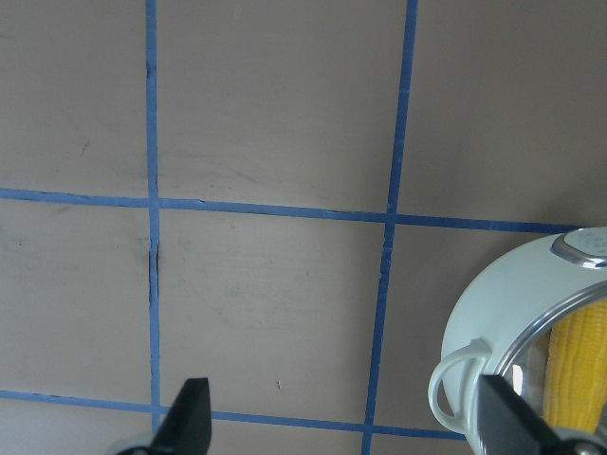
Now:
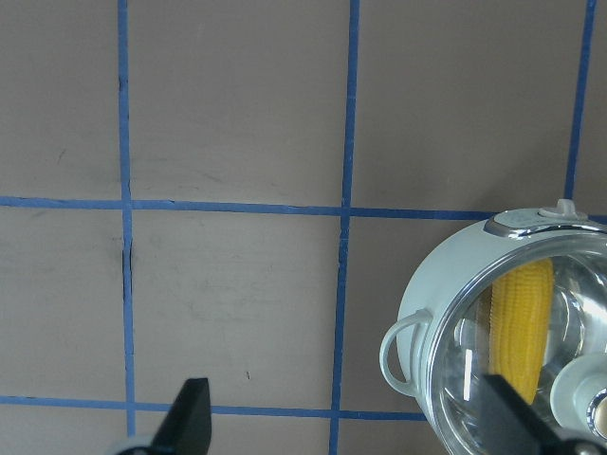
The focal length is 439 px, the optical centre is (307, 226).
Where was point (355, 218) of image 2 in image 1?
[401, 226]
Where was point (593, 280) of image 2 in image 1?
out of view
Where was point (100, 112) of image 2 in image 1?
[125, 101]
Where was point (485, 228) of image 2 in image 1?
[552, 249]
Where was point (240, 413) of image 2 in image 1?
[268, 423]
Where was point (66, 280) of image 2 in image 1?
[90, 279]
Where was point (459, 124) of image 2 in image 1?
[526, 125]
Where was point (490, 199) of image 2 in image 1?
[555, 210]
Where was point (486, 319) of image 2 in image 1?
[544, 346]
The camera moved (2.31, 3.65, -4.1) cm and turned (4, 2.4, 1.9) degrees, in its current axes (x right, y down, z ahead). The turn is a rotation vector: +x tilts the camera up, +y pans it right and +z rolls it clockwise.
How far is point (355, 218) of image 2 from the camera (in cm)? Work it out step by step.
In image 1: (401, 226)
Lens distortion: small
Corrected for the turn = (401, 226) rotated by (-4, -2.4, -1.9) degrees = (383, 254)
Shift in y = 254 − 218 = 36 px
Pixels from centre = 254 − 226 = 28 px
Depth = (focal length × move down − pixels from centre × move ahead) ÷ shift = (439 × 3.65 − 28 × (-4.1)) ÷ 36 = (1602.35 − (-114.8)) ÷ 36 = 1717.15 ÷ 36 = 47.7 cm
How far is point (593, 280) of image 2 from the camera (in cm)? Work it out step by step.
In image 1: out of view, so can't triangulate
Depth by eye ≈ 43.0 cm
